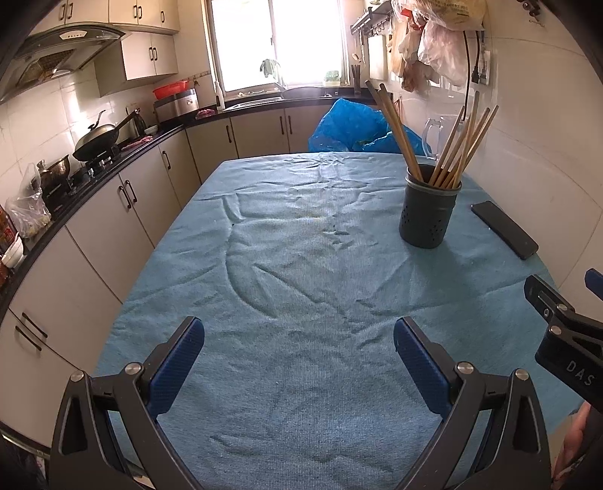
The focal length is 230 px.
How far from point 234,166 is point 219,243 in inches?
13.37

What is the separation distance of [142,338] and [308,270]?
0.756ft

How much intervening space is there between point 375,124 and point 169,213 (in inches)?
48.55

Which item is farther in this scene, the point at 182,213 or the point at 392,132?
the point at 182,213

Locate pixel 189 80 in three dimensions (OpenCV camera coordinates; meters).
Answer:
(-0.994, -1.546, 1.472)

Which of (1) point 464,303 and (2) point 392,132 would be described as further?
(2) point 392,132

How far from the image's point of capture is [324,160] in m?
0.565

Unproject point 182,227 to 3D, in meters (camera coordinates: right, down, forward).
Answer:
(-0.216, -0.046, 0.389)

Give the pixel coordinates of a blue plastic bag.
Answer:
(354, 128)

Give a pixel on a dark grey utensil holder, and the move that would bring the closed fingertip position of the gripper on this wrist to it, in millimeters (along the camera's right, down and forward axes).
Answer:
[429, 211], offset (169, -87, 134)

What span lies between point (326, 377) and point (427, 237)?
229 mm

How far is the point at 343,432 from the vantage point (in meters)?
0.145

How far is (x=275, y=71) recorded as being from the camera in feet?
4.521

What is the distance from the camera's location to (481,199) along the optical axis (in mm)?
392

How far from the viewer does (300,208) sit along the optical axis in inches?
15.71

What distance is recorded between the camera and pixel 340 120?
0.752 metres

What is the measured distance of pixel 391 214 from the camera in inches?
14.50

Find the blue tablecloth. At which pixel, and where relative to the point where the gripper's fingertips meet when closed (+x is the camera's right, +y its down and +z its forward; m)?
(302, 283), offset (0.003, 0.003, 0.147)

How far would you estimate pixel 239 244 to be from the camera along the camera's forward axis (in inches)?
13.33

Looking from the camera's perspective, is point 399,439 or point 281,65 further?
point 281,65
